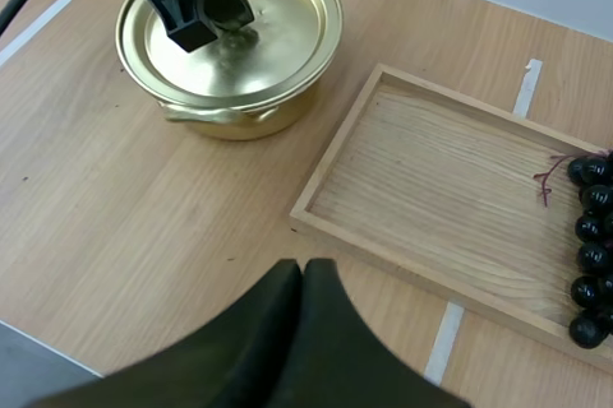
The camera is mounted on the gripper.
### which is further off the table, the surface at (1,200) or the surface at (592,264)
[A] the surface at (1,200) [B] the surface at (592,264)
B

